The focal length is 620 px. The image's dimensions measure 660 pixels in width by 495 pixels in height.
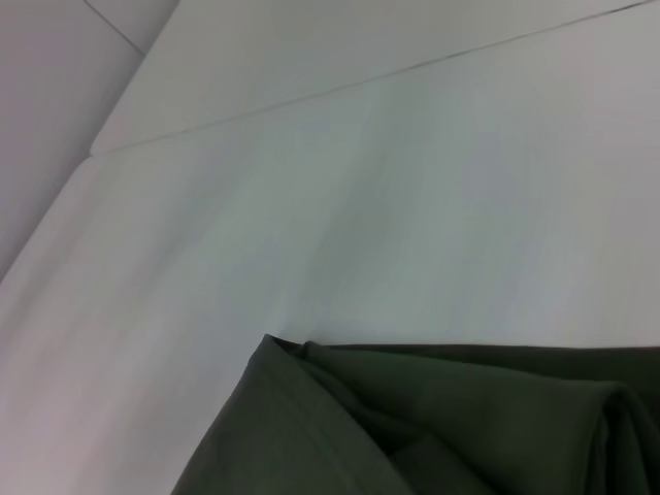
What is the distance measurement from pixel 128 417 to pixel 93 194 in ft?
1.30

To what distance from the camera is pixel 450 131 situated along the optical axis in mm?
400

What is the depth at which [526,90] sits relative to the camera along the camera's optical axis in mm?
376

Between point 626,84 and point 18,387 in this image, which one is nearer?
point 626,84

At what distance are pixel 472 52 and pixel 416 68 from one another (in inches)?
1.90

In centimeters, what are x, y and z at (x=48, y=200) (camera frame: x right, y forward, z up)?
(-39.3, 86.4, 7.0)

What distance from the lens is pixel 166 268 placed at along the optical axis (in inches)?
21.28

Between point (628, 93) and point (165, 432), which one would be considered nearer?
point (628, 93)

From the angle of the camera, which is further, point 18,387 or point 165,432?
point 18,387

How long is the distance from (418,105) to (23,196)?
0.62 meters

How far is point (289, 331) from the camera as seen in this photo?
0.39m

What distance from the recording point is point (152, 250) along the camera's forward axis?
0.58 m

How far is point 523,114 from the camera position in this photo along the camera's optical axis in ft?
1.20

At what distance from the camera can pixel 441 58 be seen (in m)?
0.45

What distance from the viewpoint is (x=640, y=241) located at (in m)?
0.28

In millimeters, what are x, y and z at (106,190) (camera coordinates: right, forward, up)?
(-272, 747, 73)

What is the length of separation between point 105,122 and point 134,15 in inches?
6.90

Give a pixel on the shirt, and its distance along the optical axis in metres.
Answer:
(413, 423), 0.299 metres
